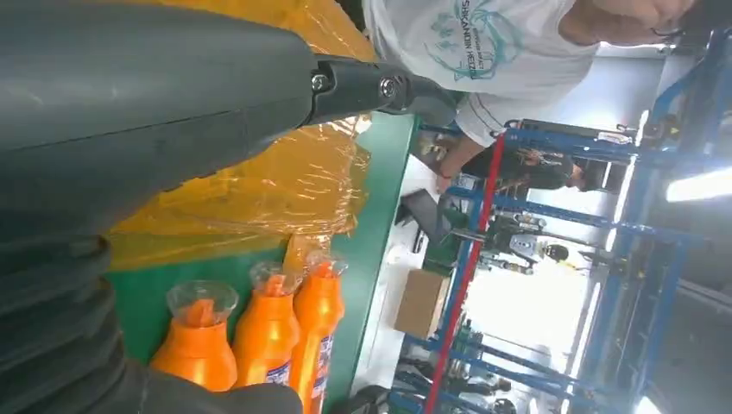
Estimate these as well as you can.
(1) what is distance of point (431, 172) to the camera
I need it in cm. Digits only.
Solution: 119.7
